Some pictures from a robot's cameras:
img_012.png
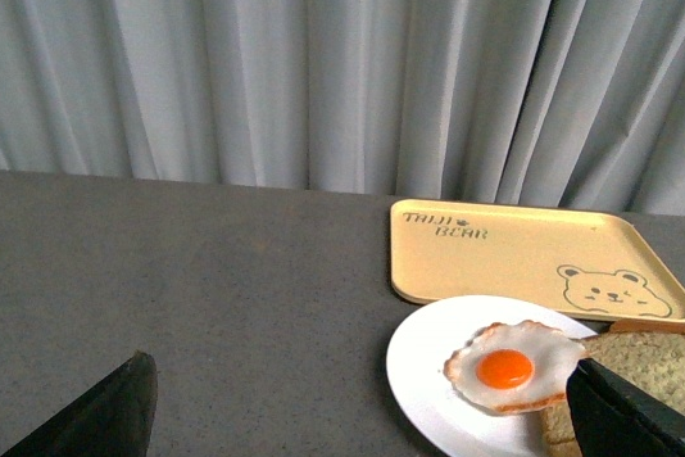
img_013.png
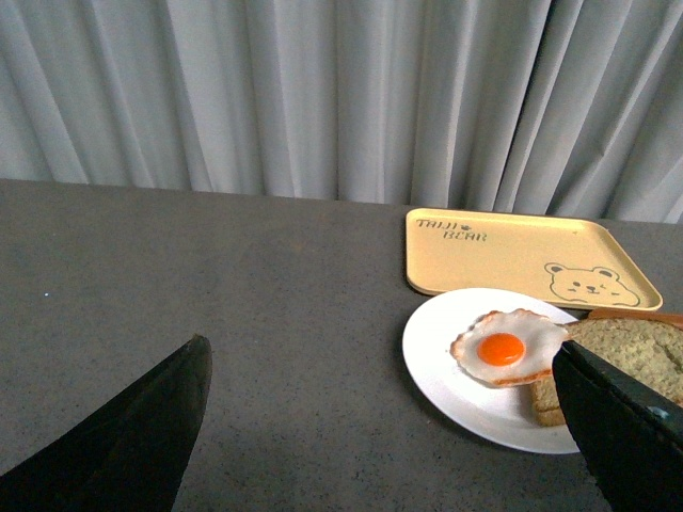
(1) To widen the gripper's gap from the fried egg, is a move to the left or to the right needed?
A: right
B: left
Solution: B
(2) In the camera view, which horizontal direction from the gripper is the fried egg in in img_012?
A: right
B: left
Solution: A
